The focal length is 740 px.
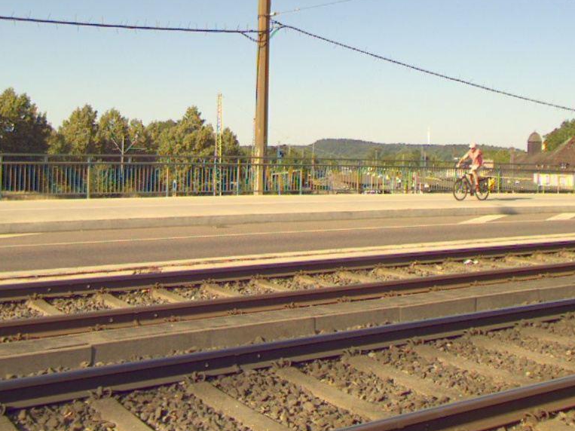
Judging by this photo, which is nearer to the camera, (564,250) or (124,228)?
(564,250)

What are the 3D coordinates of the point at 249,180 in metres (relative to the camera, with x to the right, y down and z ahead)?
(-1.29, -1.13, 24.99)

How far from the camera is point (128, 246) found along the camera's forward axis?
1254 centimetres

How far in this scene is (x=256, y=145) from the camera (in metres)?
25.1

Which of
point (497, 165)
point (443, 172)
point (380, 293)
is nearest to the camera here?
point (380, 293)

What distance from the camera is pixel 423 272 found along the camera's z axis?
31.8ft

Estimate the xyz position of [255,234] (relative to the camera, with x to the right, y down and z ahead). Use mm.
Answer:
(-657, 359, 14610)

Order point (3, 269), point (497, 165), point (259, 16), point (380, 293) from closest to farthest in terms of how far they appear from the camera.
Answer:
point (380, 293)
point (3, 269)
point (259, 16)
point (497, 165)

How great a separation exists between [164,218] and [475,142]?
44.5ft

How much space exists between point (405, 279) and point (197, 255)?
4.04 metres

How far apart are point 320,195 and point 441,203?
11.7 feet

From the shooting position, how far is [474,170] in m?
27.1

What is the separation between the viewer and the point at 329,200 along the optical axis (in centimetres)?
2171

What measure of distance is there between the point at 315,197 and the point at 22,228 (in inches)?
380

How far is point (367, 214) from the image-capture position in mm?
20563

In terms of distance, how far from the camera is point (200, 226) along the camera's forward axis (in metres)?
16.2

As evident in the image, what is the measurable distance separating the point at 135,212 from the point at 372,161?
12.8 metres

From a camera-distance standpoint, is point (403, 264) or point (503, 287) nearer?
point (503, 287)

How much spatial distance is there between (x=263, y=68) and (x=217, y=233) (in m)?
11.5

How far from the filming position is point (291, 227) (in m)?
16.2

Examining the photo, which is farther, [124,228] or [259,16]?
[259,16]

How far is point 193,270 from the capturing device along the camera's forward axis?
8.52 m

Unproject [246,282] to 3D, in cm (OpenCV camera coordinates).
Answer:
(-48, 73, 849)
